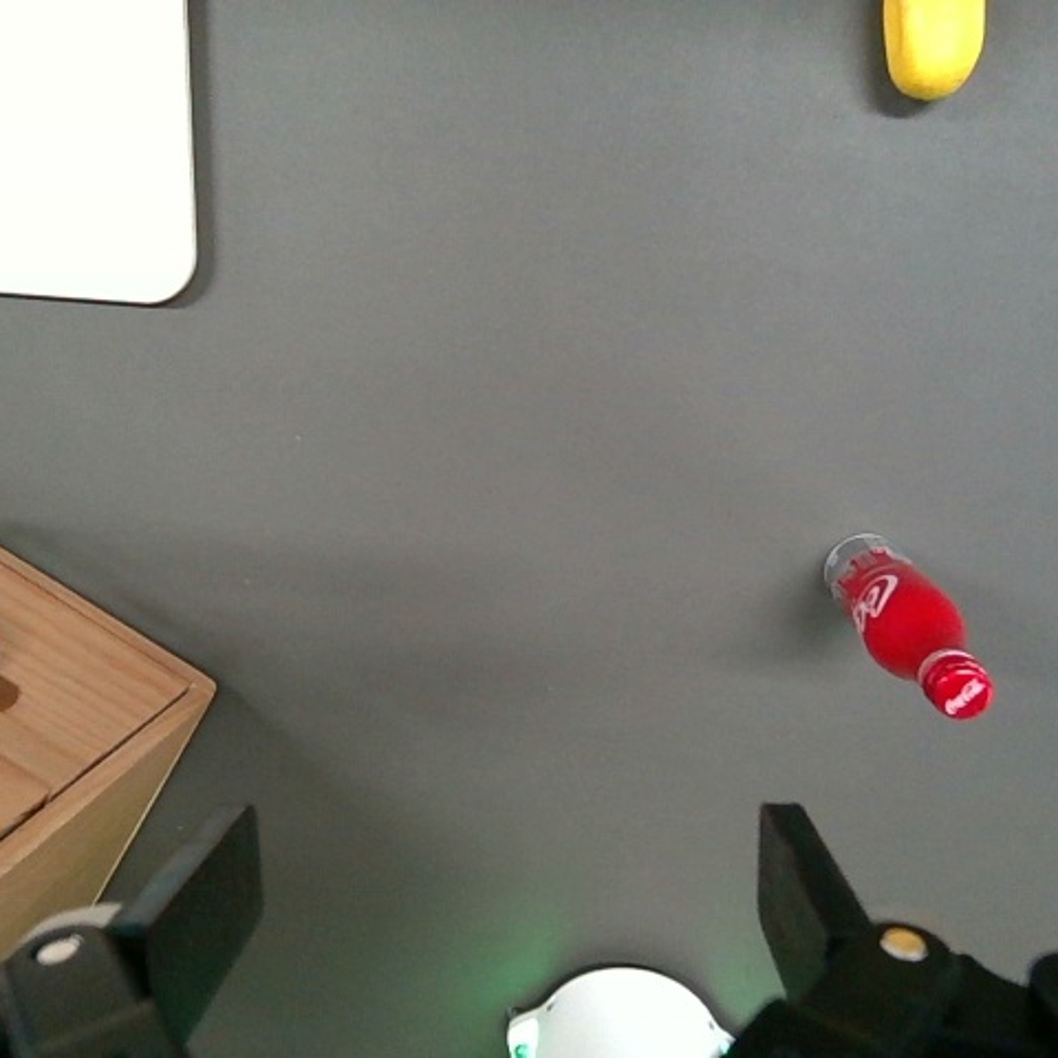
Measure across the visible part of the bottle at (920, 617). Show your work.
Physical size ~ 5.2 cm
Edges: (877, 661), (944, 594)
Size in pixels = sqrt((944 - 877)**2 + (661 - 594)**2) = 95 px
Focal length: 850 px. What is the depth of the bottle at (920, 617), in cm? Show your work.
Depth = focal length * physical size / size in pixels = 850 * 5.2 / 95 = 46.5 cm
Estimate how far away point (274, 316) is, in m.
0.551
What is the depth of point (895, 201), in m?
0.507
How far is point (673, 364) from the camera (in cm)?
54.0
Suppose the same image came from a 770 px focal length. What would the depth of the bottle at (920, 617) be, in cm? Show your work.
Depth = focal length * physical size / size in pixels = 770 * 5.2 / 95 = 42.1 cm
